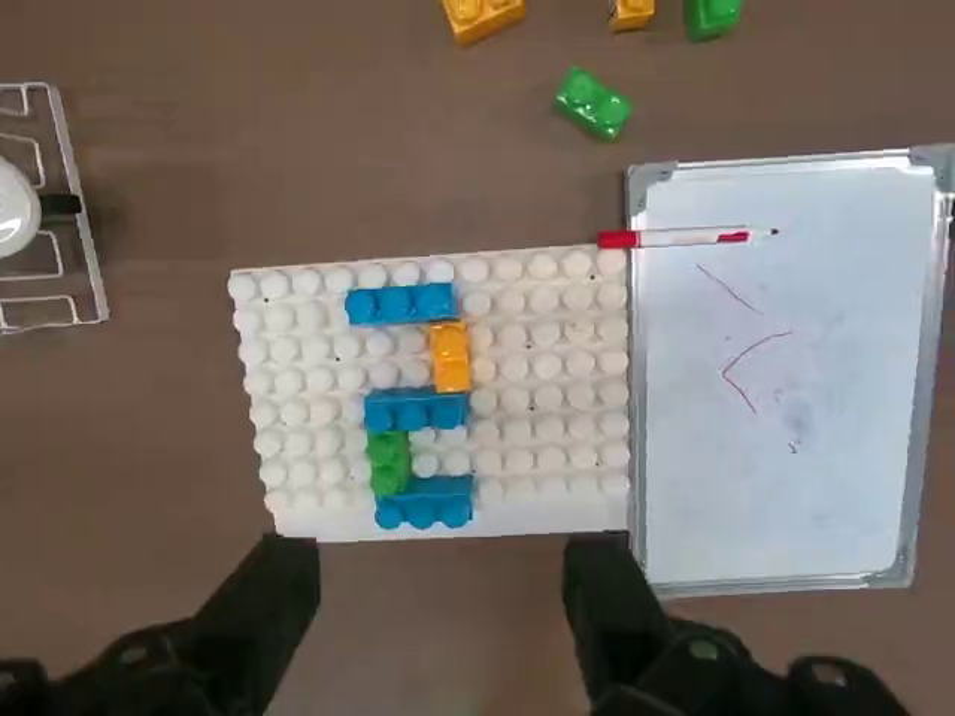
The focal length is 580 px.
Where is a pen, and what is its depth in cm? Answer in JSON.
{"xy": [685, 237], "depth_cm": 52.8}
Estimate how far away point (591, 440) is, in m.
0.57
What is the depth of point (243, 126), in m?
0.55
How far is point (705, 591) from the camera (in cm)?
61.1
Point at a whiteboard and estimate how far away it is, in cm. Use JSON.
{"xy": [836, 449], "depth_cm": 57.5}
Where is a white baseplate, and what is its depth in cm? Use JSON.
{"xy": [552, 375], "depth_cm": 55.0}
